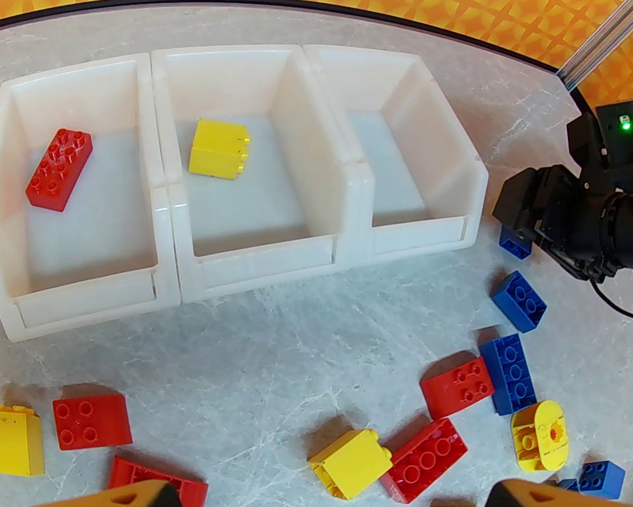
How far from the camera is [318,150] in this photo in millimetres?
302

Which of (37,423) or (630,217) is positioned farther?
(630,217)

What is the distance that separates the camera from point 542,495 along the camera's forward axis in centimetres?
7.2

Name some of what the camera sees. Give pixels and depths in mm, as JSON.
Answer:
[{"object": "yellow brick", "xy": [220, 149], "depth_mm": 310}, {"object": "red brick", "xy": [59, 169], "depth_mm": 275}]

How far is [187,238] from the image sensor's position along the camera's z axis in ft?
0.79

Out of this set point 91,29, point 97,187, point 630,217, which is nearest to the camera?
point 630,217

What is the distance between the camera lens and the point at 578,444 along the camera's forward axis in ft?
1.10

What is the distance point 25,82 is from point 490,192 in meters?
0.45

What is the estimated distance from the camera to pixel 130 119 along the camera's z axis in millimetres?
319

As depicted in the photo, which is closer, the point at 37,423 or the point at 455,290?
the point at 37,423

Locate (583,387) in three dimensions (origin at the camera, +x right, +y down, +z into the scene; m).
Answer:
(0.276, 0.134, 0.366)

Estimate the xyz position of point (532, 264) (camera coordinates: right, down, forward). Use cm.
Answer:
(22.4, 0.8, 40.9)

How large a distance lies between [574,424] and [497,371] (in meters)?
0.13

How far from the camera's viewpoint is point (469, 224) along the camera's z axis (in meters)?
0.34

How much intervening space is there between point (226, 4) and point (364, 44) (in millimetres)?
181

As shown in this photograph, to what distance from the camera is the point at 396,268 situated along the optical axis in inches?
13.87

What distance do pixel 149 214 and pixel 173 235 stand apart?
0.02 meters

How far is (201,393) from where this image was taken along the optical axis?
0.873 ft
